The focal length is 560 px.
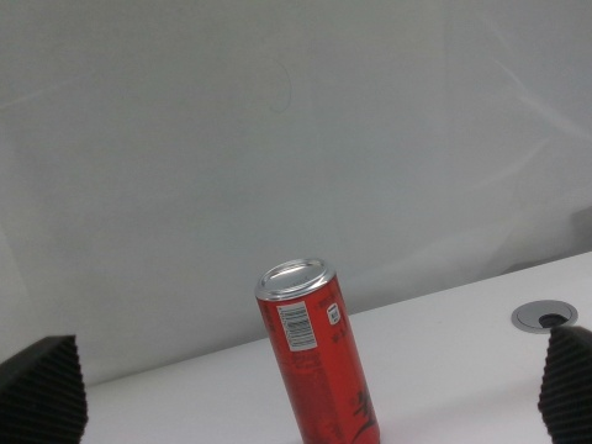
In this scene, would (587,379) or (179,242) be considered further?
(179,242)

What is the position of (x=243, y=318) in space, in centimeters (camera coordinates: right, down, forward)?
(-5.8, 10.8, 61.7)

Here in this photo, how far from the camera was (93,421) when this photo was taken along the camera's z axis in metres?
0.54

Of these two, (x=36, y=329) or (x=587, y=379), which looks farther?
(x=36, y=329)

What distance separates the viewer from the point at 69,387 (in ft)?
0.37

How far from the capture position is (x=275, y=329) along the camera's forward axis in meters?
0.35

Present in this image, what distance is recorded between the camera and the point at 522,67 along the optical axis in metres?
0.58

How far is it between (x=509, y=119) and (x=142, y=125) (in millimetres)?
381

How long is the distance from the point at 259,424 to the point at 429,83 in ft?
1.21

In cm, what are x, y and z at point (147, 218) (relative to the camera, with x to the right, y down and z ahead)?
(-15.3, -0.3, 57.2)

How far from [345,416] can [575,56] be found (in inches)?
17.96

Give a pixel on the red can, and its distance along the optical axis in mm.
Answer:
[320,359], 346 mm

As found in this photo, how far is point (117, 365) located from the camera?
0.61 metres

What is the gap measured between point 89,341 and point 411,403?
354 mm

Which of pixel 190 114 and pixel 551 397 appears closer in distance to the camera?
pixel 551 397

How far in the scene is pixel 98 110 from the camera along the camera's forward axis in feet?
1.76

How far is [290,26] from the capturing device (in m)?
0.54

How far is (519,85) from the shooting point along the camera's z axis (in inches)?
23.18
